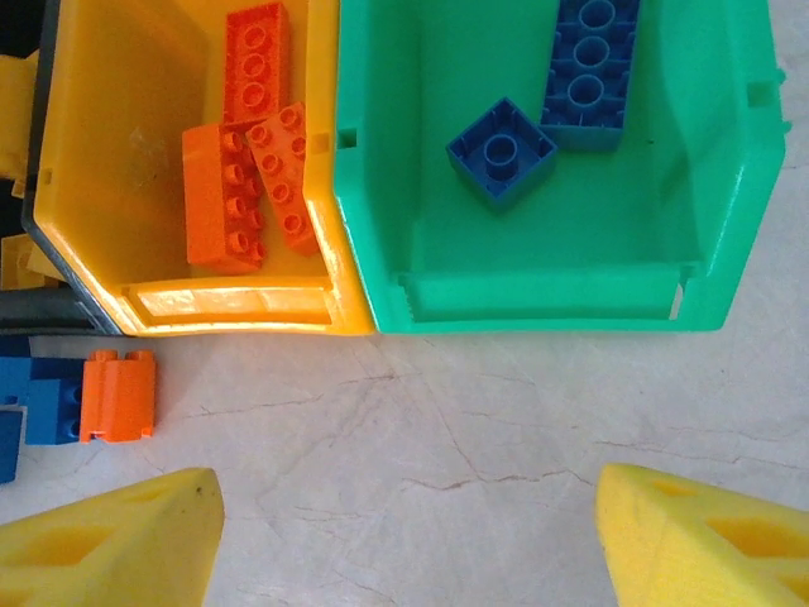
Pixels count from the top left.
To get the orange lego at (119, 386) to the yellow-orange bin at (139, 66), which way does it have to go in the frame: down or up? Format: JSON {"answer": "up"}
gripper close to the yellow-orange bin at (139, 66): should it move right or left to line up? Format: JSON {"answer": "left"}
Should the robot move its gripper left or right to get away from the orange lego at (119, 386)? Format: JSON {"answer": "right"}
